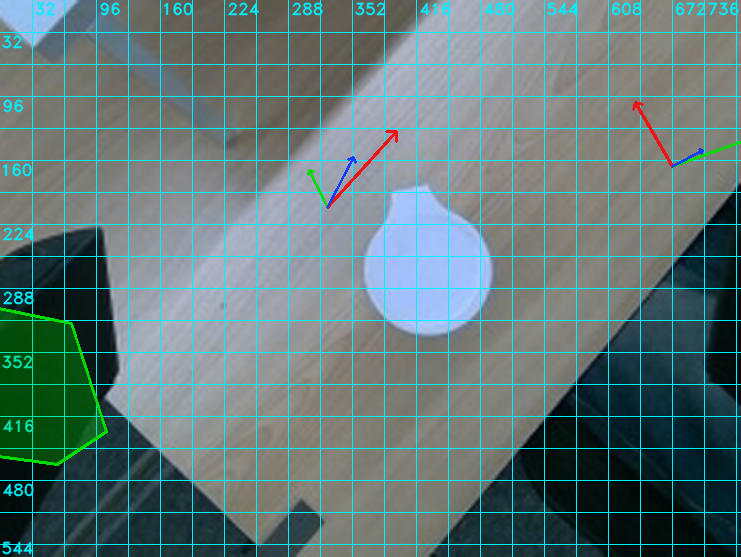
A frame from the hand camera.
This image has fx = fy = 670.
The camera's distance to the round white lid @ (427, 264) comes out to 32.8 cm.
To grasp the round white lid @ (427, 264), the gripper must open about 6.3 cm.
